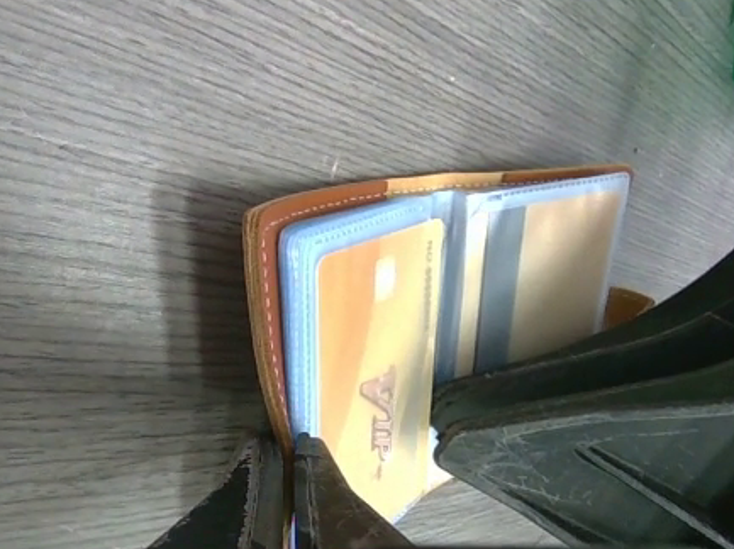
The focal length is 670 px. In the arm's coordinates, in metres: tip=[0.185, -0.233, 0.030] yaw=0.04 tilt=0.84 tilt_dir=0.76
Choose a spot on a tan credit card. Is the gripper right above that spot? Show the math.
Tan credit card: pixel (378, 287)
Going straight down, the gripper lands at: (237, 426)
Offset right in the image ≈ 0.033 m
Offset up in the image ≈ 0.033 m
Image right, in the arm's axes = (cos(yaw), sin(yaw)) = (cos(0.04), sin(0.04)) = (0.999, 0.040)
Image up, in the arm's axes = (-sin(yaw), cos(yaw)) = (-0.040, 0.999)
Move = offset right · image right + offset up · image up = 0.033 · (0.999, 0.040) + 0.033 · (-0.040, 0.999) = (0.032, 0.034) m
New position = tip + move = (0.185, -0.233) + (0.032, 0.034) = (0.217, -0.199) m
Distance to move = √(0.032² + 0.034²) = 0.047 m
Lined up (within 0.02 m)? 0.047 ≥ 0.02, so no
